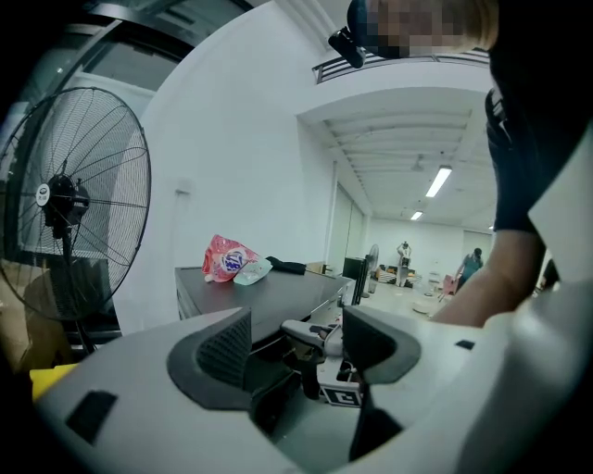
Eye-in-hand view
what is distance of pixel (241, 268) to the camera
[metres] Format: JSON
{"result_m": 0.452}
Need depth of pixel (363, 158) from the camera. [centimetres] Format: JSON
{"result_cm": 217.7}
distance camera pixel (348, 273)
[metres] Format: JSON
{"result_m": 2.565}
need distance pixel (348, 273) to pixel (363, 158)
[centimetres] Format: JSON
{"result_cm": 215.9}
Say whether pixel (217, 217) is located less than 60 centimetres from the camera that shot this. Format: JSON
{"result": false}
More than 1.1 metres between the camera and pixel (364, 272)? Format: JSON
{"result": true}
